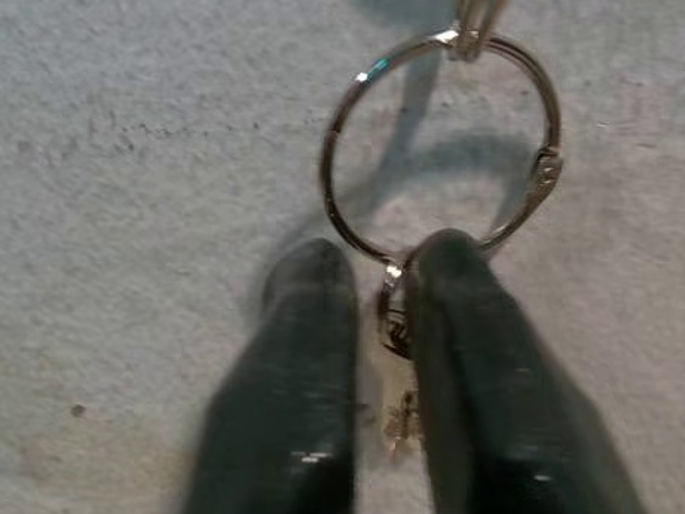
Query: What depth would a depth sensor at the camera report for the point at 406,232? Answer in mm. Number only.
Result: 111
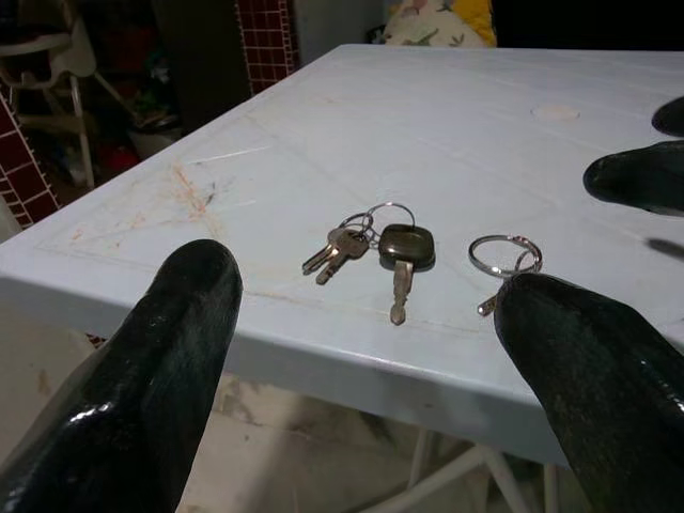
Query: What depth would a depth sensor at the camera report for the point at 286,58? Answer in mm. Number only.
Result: 1269
